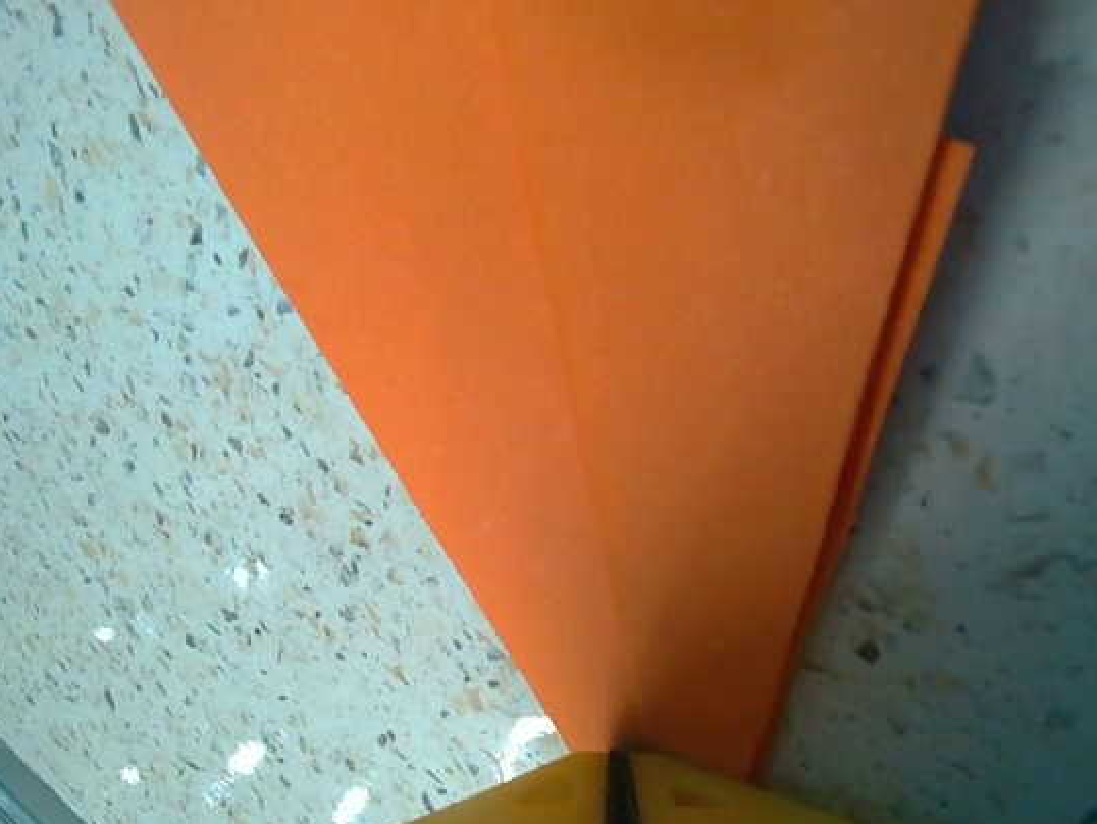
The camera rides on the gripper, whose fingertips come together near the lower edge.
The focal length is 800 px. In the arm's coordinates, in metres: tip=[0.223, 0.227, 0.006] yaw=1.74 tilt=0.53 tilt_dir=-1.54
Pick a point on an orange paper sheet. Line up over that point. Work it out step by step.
Orange paper sheet: pixel (631, 306)
Going straight down, the gripper lands at: (629, 787)
Offset right in the image ≈ 0.004 m
Offset up in the image ≈ 0.056 m
Image right, in the arm's axes = (cos(yaw), sin(yaw)) = (cos(1.74), sin(1.74)) = (-0.168, 0.986)
Image up, in the arm's axes = (-sin(yaw), cos(yaw)) = (-0.986, -0.168)
Move = offset right · image right + offset up · image up = 0.004 · (-0.168, 0.986) + 0.056 · (-0.986, -0.168) = (-0.056, -0.005) m
Goal = tip + move = (0.223, 0.227) + (-0.056, -0.005) = (0.167, 0.222) m
Distance to move = √((-0.056)² + (-0.005)²) = 0.056 m
Lined up already (within 0.02 m)? 0.056 ≥ 0.02, so no
